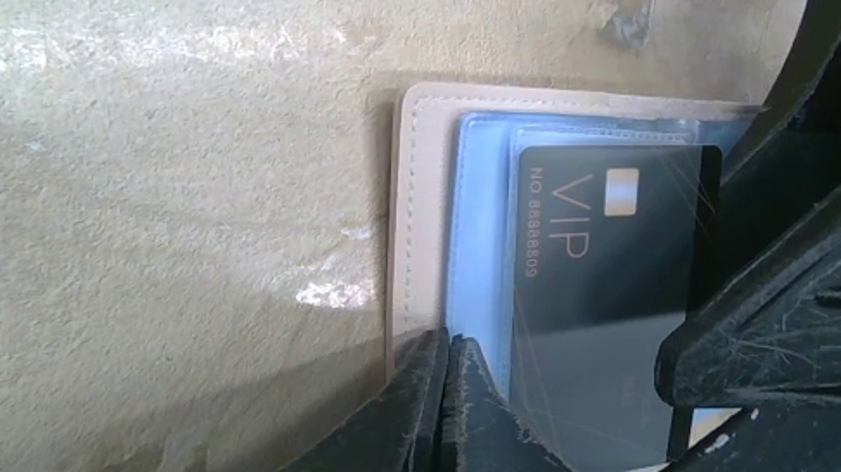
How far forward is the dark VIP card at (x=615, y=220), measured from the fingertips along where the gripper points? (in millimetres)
30 mm.
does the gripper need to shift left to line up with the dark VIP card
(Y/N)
N.
